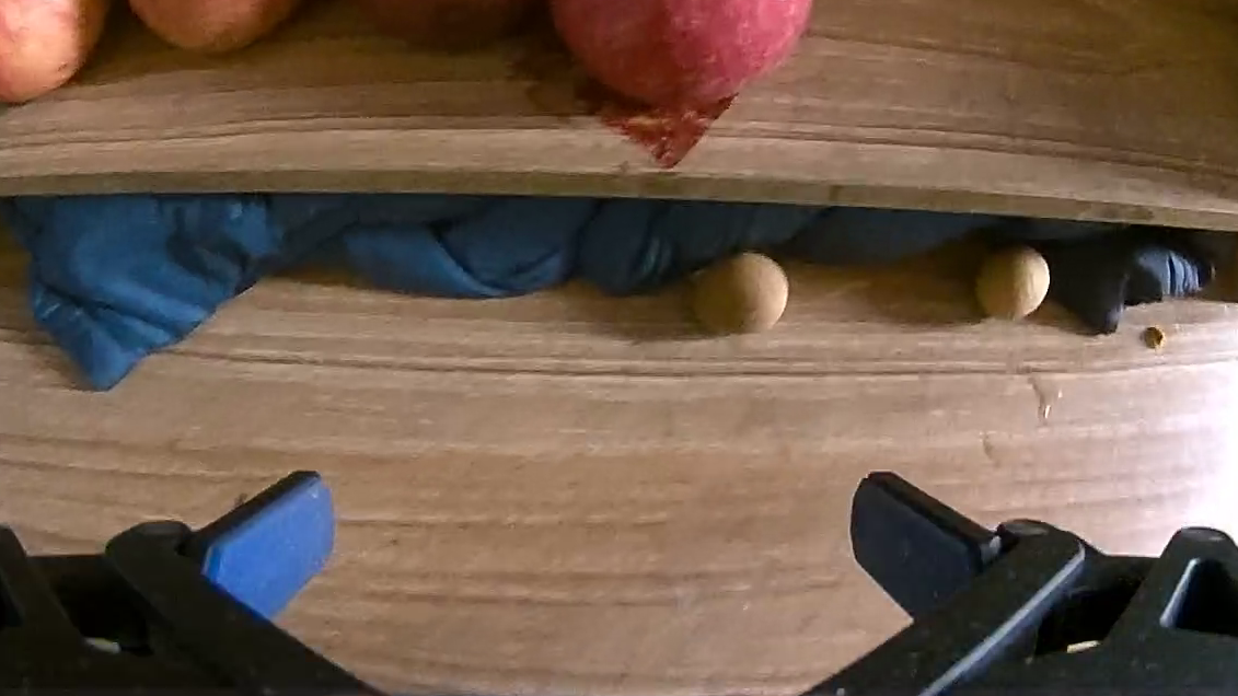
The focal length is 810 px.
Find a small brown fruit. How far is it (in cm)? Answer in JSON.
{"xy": [740, 297], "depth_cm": 25.3}
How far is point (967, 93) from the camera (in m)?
0.23
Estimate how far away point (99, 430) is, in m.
0.24
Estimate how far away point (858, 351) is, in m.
0.27
